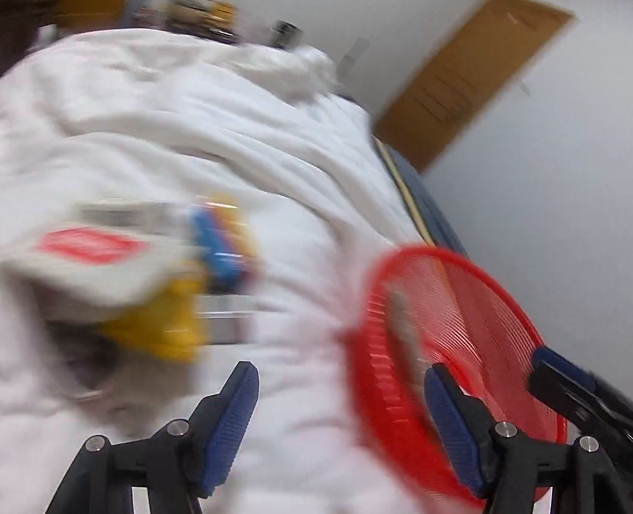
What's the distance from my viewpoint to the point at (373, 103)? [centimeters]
249.3
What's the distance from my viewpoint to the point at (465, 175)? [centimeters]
164.5
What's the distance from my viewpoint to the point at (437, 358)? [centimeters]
39.6
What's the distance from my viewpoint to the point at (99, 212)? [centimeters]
17.3
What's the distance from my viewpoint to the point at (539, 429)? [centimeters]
28.1
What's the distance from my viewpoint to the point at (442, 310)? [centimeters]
43.5
